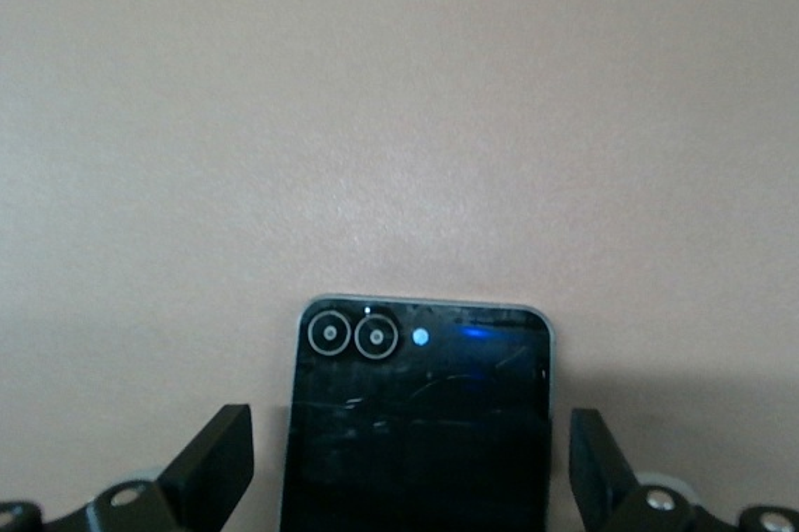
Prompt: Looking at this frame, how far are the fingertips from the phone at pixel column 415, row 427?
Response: 1.1 centimeters

